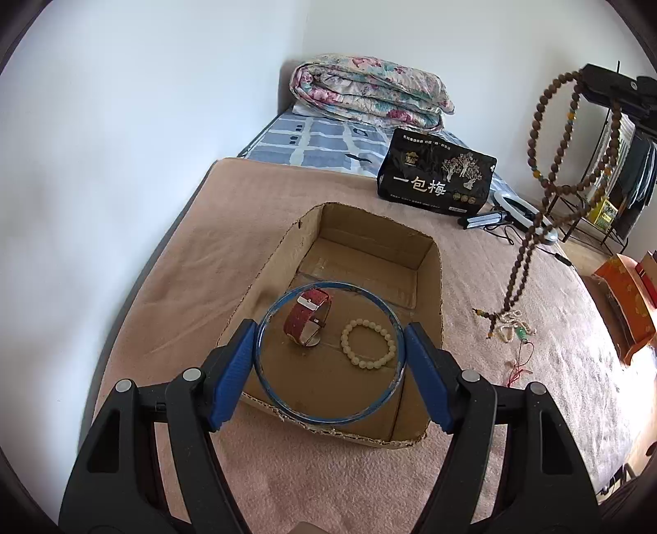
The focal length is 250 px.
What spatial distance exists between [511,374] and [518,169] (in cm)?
200.9

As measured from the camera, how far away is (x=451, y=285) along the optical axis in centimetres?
34.8

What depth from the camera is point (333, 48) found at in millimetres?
1093

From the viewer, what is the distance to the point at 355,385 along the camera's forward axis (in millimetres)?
222

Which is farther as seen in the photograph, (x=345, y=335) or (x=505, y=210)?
(x=505, y=210)

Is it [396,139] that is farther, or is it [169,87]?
[396,139]

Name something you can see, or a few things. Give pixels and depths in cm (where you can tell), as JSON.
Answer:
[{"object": "black printed packet", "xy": [437, 179], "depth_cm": 45.1}, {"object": "red-strapped watch", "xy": [307, 323]}, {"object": "tan blanket", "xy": [205, 255], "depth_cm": 31.4}, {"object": "cream bead bracelet", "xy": [367, 345]}, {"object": "thin blue bangle", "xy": [266, 316]}, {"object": "cardboard box", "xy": [433, 284], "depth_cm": 27.6}]

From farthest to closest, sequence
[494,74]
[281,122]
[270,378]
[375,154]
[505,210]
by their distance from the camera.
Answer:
[494,74]
[281,122]
[375,154]
[505,210]
[270,378]

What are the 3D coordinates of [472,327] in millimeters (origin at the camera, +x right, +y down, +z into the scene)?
(195, 93, 296)

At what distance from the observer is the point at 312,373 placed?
225 millimetres

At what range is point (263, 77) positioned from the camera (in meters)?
0.632

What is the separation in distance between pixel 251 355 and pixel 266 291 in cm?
14.9

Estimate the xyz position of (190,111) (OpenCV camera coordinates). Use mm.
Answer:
(-229, -244, 321)

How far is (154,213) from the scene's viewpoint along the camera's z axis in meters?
0.297

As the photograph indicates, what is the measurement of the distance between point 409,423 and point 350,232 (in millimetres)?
255

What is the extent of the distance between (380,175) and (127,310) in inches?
19.42

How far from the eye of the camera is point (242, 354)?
0.293 ft

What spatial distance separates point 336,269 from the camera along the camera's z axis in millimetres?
326
